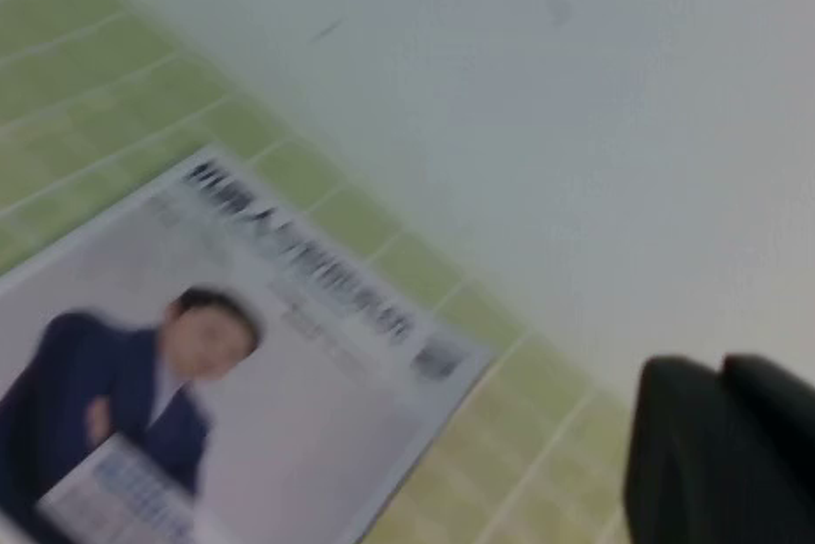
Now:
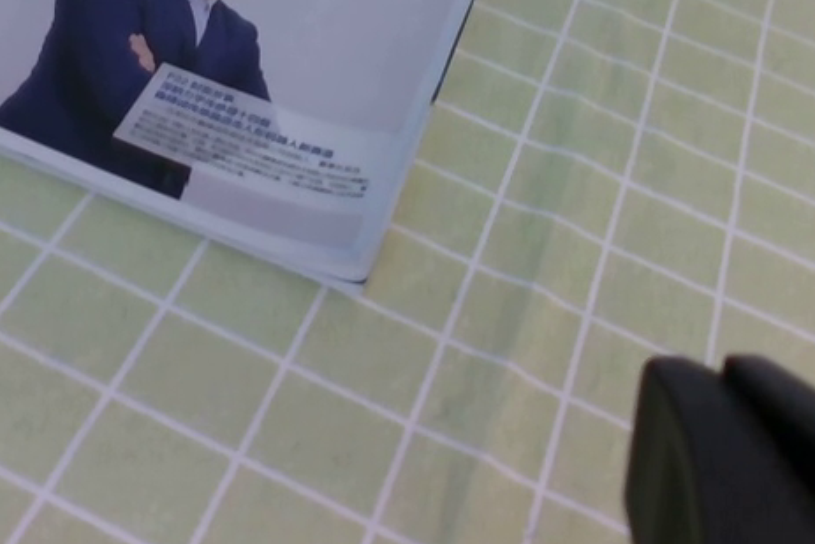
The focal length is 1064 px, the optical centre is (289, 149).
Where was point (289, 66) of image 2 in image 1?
[228, 474]
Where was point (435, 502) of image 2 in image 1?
out of view
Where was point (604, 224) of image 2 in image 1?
out of view
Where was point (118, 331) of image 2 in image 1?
out of view
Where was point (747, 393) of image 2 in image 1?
on the gripper
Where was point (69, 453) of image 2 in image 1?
out of view
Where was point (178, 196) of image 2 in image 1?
out of view
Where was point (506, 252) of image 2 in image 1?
out of view
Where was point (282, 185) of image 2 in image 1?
out of view
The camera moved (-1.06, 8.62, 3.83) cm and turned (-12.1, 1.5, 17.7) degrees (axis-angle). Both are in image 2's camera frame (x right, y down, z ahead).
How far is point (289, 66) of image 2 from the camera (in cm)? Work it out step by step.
Same point in image 1: (228, 474)
Lens distortion: small
Corrected for the turn = (228, 474) rotated by (12.1, -1.5, -17.7) degrees = (267, 251)
Shift in y = 251 - 66 = 185 px
Pixels from centre = 251 - 149 = 102 px
Depth = (focal length * move down - pixels from centre * move ahead) / shift = (1064 * 8.62 - 102 * 3.83) / 185 = (9171.68 - 390.66) / 185 = 8781.02 / 185 = 47.5 cm
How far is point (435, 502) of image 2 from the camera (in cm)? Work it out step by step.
Same point in image 1: out of view, so can't triangulate
Estimated depth: about 36.1 cm
